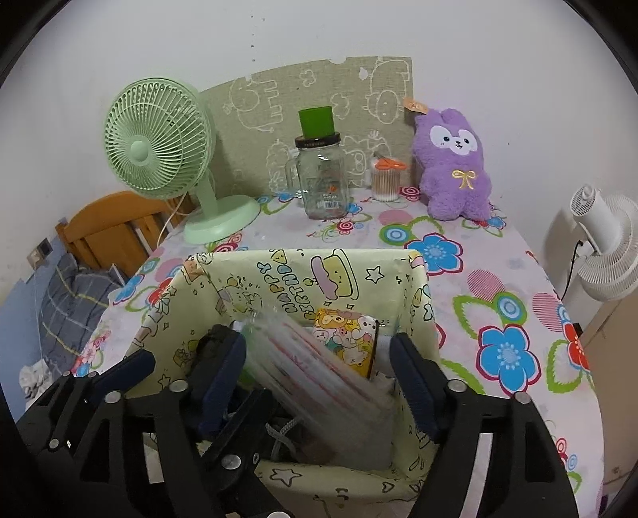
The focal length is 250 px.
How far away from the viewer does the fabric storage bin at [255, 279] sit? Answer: 200 millimeters
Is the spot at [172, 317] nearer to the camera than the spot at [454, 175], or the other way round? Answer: the spot at [172, 317]
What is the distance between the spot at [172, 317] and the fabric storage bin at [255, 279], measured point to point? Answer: 78 millimeters
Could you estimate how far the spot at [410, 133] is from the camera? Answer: 408 millimeters
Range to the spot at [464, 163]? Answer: 316 millimeters
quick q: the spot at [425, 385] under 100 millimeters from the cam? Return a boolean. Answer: true
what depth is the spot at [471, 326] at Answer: 213 millimeters
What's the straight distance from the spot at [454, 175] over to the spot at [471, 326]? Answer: 246 millimeters
